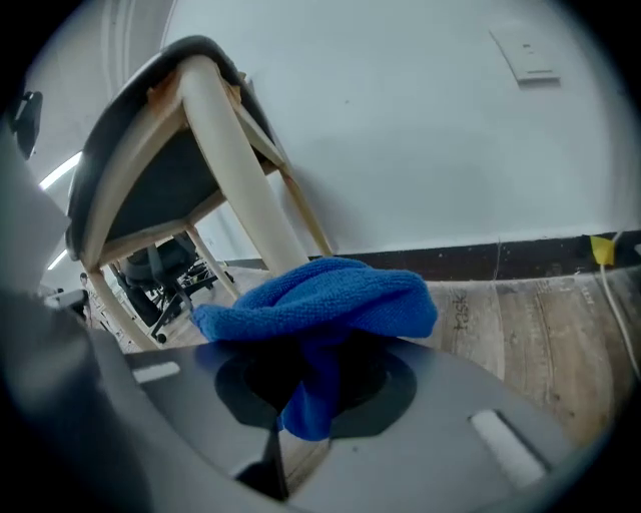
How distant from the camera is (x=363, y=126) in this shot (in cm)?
21.5

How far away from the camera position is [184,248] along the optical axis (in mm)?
688

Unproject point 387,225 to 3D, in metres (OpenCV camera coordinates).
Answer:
(0.138, -0.055, 0.298)

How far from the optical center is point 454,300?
0.23 metres

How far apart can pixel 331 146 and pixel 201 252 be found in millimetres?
460

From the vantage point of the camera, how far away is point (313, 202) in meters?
0.38

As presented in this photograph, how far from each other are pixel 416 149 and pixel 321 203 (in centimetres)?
23.8

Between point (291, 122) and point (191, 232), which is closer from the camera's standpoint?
point (291, 122)

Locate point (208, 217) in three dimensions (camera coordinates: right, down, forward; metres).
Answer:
(-0.952, -0.293, 1.097)

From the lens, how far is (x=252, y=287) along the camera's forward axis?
28.88 inches

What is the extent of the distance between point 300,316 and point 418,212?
27.8cm

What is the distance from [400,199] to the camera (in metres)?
0.25

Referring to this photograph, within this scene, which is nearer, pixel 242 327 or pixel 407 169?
pixel 242 327

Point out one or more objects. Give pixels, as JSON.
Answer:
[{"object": "pale wooden chair leg", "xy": [246, 190]}]

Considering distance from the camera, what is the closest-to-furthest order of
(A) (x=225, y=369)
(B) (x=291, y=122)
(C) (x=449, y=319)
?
(A) (x=225, y=369)
(C) (x=449, y=319)
(B) (x=291, y=122)

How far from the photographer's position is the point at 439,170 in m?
0.19

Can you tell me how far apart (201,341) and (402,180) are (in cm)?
82.5

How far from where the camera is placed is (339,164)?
0.28 meters
